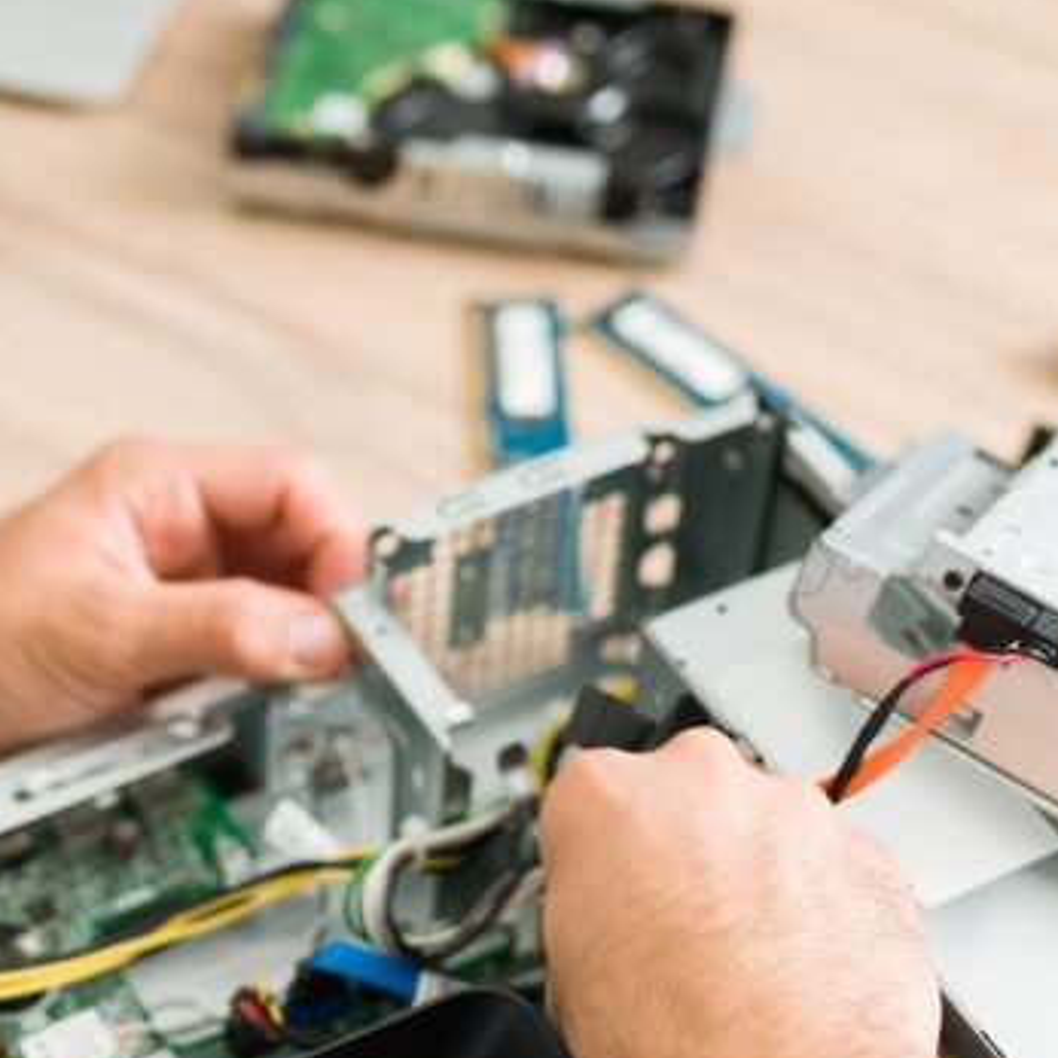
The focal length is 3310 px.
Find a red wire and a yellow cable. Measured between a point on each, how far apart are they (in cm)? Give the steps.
Red wire: pixel (928, 708), depth ≈ 71.4 cm
Yellow cable: pixel (111, 952), depth ≈ 73.6 cm
Offset in the image plane ≈ 18.5 cm
Depth offset = 73.6 − 71.4 = 2.2 cm
Total distance = √(offset in the image plane² + depth offset²) = √(18.5² + 2.2²) = 18.6 cm
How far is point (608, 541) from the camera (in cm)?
78.5
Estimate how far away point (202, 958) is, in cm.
75.2
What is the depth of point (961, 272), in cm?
92.2
